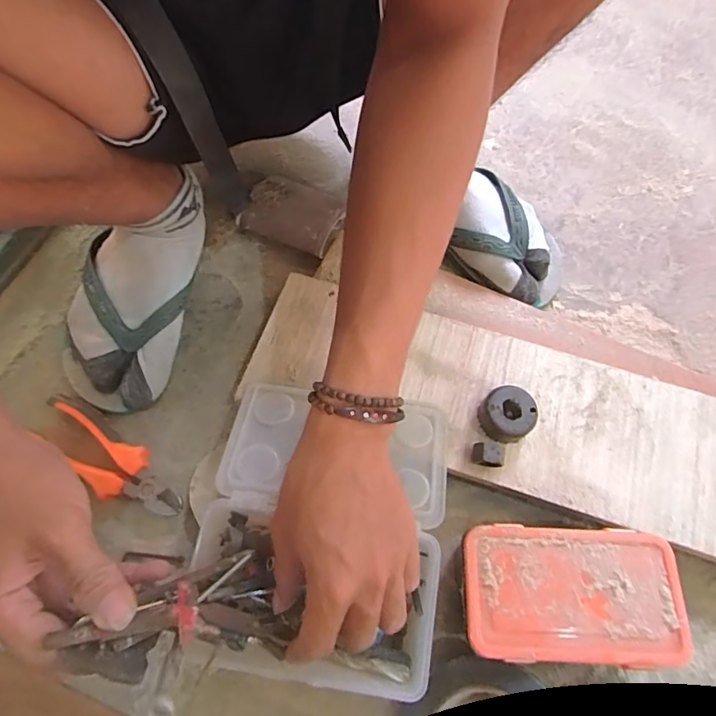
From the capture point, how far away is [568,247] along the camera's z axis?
1.662 ft

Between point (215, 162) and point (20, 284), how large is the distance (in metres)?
0.264

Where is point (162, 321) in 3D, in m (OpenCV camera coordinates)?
(-0.169, -0.032, 0.417)

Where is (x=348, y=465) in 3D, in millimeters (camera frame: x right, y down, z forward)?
(-5, 61, 269)

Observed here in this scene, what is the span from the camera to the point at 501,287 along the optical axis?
1.495 ft

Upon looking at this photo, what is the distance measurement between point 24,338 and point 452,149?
0.425 m

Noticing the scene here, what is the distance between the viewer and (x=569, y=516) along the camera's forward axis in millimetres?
397

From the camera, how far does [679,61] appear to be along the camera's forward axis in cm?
65.0

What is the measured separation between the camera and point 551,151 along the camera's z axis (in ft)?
1.849

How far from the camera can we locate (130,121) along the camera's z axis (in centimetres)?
29.4

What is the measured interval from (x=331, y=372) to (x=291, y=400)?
0.131 meters

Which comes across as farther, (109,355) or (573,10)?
(109,355)

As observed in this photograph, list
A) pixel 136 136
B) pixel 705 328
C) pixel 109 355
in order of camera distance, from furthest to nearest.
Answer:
pixel 705 328 > pixel 109 355 > pixel 136 136

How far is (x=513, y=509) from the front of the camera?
40.2 centimetres

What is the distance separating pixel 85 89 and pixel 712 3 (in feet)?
2.959

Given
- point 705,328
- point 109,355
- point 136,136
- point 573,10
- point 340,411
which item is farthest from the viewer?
point 705,328

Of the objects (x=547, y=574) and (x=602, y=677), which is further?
(x=602, y=677)

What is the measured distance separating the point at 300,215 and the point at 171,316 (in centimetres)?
15.9

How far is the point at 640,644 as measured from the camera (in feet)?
0.989

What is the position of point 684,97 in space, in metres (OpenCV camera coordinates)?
(0.419, -0.335, 0.617)

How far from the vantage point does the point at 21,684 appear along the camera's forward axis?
1.066 feet

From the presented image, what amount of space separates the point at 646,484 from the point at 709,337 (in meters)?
0.183
